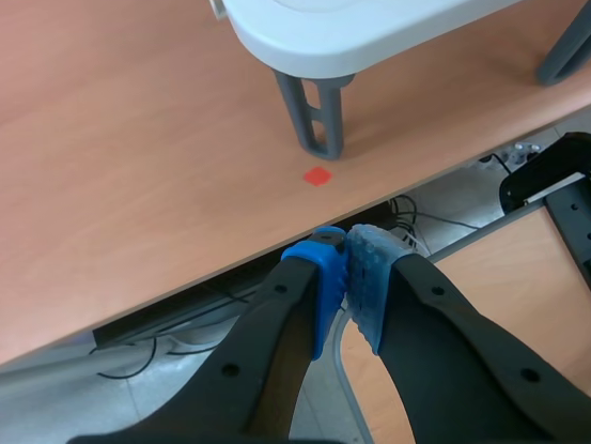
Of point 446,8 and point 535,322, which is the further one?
point 535,322

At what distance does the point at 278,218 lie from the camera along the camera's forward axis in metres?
0.451

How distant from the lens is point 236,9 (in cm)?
23.3

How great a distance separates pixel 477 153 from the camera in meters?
0.427

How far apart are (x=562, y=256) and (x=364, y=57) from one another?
0.291 metres

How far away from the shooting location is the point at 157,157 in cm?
48.3

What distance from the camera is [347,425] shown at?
3.908 ft

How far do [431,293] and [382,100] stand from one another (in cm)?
39.4

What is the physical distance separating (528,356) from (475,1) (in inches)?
8.46

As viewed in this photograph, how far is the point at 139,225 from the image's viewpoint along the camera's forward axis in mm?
474

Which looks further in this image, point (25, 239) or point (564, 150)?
point (25, 239)

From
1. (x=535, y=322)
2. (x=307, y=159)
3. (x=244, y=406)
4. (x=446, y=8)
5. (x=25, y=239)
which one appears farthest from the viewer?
(x=25, y=239)

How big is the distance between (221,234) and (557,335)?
0.346m

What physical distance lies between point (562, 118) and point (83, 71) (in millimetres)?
545

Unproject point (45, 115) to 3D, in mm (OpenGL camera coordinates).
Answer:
(-300, 128, -512)

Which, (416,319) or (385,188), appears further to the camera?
(385,188)

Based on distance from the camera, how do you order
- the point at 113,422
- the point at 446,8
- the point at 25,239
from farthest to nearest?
the point at 113,422
the point at 25,239
the point at 446,8

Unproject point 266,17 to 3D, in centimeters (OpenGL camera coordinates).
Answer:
(-1.6, 11.1, -23.0)

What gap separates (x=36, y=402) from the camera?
137.6cm

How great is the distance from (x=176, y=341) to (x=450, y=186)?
0.951 m

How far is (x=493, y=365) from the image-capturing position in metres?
0.067

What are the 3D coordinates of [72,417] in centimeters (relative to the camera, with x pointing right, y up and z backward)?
(-72.0, -63.2, -135.4)

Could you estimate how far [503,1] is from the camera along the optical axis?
9.06 inches
